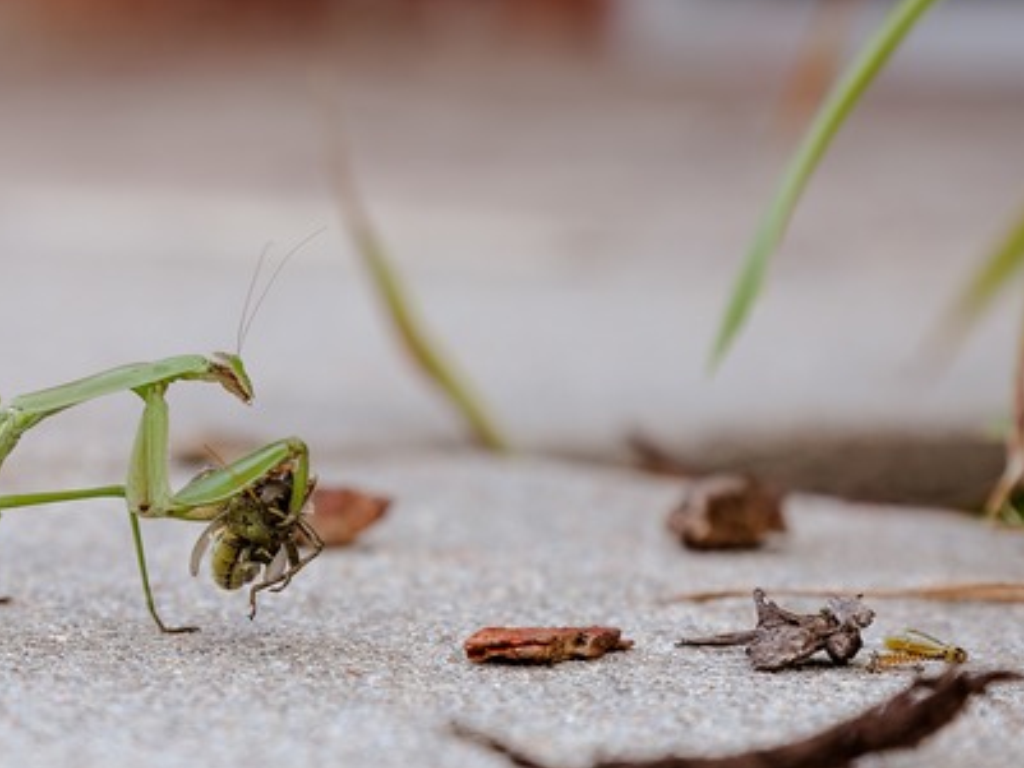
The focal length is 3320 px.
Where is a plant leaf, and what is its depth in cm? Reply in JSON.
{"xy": [402, 299], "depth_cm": 58.2}
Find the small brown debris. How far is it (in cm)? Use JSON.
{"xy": [790, 756], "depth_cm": 36.2}
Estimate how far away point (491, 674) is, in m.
0.410
